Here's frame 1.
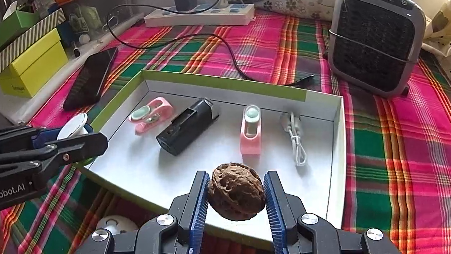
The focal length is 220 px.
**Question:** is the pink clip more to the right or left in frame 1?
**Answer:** left

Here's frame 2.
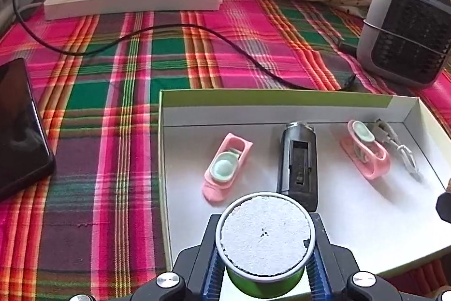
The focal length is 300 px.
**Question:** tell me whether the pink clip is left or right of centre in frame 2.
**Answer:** right

